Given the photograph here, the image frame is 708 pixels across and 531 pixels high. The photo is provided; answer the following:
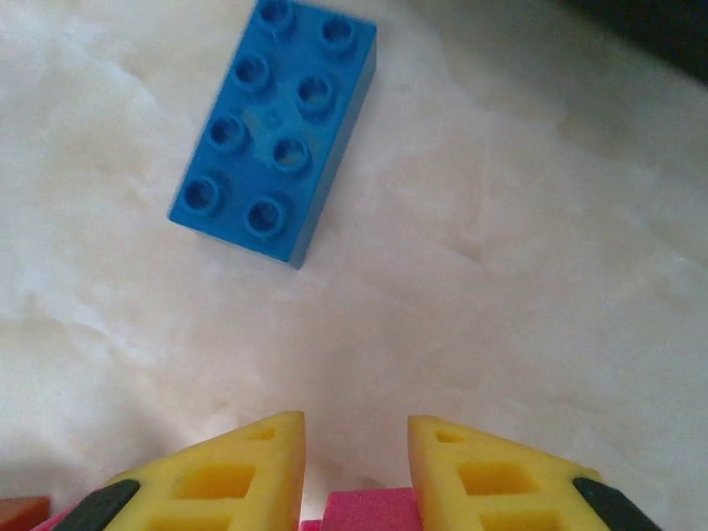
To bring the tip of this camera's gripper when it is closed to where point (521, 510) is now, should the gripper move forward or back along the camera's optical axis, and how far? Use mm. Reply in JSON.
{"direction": "back", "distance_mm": 36}

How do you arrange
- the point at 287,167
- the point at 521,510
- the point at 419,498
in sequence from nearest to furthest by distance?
the point at 521,510, the point at 419,498, the point at 287,167

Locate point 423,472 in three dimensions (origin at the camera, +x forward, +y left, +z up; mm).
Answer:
(75, -12, -35)

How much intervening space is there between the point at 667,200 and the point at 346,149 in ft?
0.29

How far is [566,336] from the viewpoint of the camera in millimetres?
116

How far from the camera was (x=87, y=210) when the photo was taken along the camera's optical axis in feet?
0.41

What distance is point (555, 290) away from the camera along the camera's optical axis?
11.7 centimetres

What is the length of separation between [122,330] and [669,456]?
15.0 cm

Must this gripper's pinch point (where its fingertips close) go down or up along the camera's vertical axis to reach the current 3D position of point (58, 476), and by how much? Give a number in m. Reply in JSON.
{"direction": "down", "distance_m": 0.021}

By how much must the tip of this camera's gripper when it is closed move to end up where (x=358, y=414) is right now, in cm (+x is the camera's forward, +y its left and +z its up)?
(2.3, -0.1, -0.3)

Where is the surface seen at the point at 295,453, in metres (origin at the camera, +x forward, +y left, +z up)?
(0.082, 0.011, -0.034)

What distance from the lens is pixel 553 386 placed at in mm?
115

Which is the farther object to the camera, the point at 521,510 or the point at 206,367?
the point at 206,367

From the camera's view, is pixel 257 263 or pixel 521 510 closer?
pixel 521 510

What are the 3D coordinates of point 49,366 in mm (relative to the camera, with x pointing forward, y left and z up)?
(120, 85, -27)

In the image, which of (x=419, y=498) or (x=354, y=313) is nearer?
(x=419, y=498)

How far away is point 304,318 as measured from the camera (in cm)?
11.9

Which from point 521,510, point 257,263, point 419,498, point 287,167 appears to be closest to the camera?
point 521,510

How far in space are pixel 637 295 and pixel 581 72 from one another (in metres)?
0.07

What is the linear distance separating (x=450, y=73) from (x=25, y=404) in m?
0.15

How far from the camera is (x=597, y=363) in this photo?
11.5cm

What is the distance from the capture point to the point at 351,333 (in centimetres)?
11.8

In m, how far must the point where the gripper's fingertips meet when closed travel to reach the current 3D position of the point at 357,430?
0.02

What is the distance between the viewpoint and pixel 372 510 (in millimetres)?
86

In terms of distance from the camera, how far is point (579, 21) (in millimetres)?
125

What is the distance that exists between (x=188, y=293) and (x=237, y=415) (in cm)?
3.6

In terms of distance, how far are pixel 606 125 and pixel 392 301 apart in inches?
3.09
